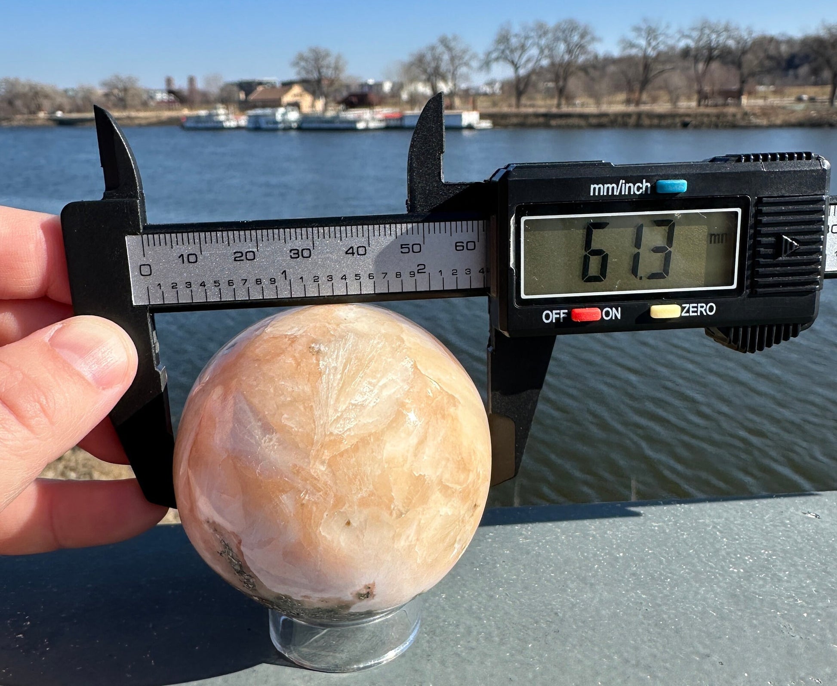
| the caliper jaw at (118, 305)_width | 0.013m |
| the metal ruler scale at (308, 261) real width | 0.014m |
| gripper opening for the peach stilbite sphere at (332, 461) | 0.057m |
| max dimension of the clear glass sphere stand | 0.028m |
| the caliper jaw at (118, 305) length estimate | 0.076m |
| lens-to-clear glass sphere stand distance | 0.199m |
